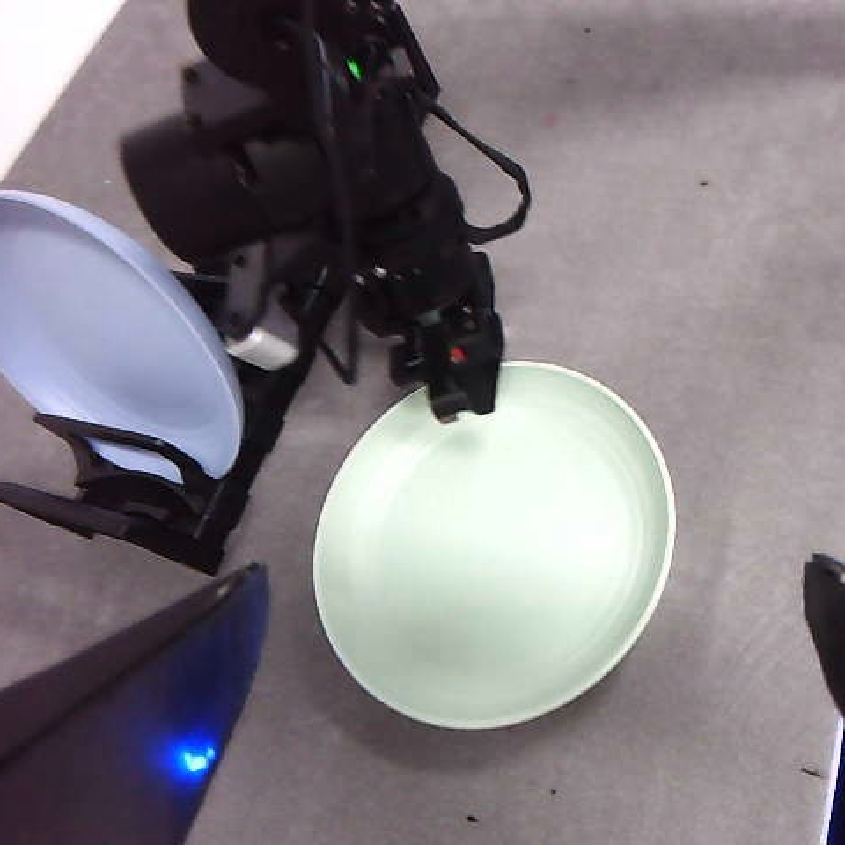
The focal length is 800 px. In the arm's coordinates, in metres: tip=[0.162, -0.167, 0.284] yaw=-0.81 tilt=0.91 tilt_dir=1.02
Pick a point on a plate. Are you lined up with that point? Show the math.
Plate: pixel (495, 550)
Where the gripper would land, going straight down: (733, 764)
Offset right in the picture ~ -0.114 m
Offset up in the picture ~ 0.111 m
Picture right, in the arm's axes = (cos(yaw), sin(yaw)) = (cos(-0.81), sin(-0.81)) = (0.689, -0.724)
Picture up, in the arm's axes = (-sin(yaw), cos(yaw)) = (0.724, 0.689)
Move = offset right * picture right + offset up * picture up = -0.114 * (0.689, -0.724) + 0.111 * (0.724, 0.689) = (0.002, 0.159) m
Goal = tip + move = (0.162, -0.167) + (0.002, 0.159) = (0.164, -0.008) m
Length of the move = sqrt(0.002**2 + 0.159**2) = 0.159 m
Lined up (within 0.02 m)? 0.159 >= 0.02, so no
